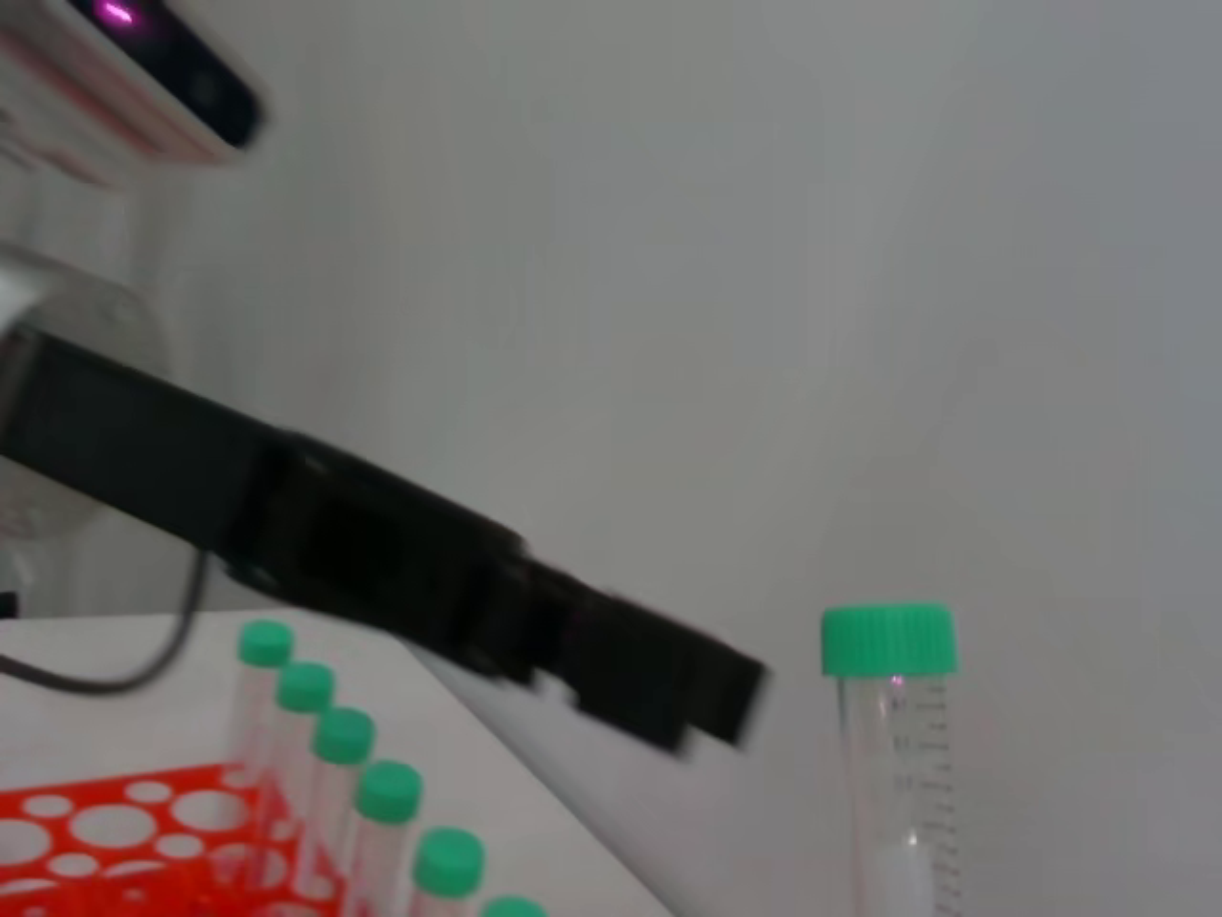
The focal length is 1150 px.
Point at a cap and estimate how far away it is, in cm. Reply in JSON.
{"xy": [447, 870], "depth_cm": 35.0}
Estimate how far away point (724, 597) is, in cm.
54.0
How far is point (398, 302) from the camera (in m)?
0.770
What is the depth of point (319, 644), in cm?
74.0
